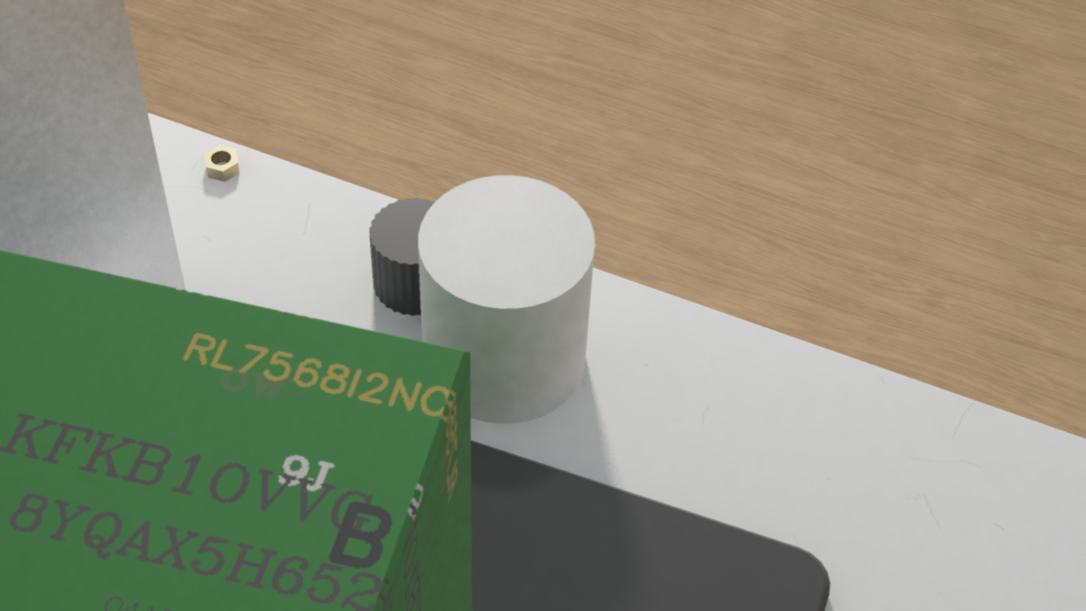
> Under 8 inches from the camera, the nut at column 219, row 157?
no
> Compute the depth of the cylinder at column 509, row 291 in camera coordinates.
16.5 inches
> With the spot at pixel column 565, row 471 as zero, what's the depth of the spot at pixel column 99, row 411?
-7.1 inches
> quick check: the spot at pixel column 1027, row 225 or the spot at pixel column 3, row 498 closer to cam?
the spot at pixel column 3, row 498
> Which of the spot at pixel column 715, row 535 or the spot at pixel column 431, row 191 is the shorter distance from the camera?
the spot at pixel column 715, row 535
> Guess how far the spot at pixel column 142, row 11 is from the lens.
65.2 inches
